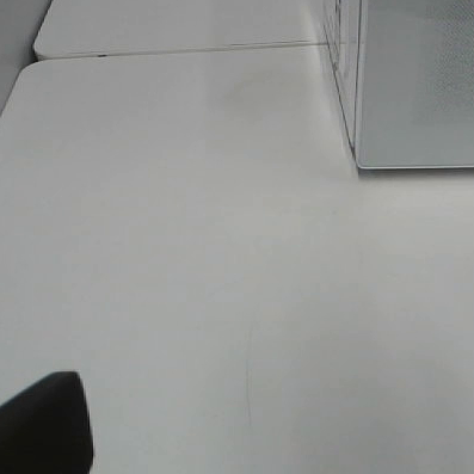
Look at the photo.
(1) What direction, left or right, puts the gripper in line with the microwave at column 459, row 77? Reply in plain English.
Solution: Should be right.
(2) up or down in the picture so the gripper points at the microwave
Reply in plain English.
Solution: Up.
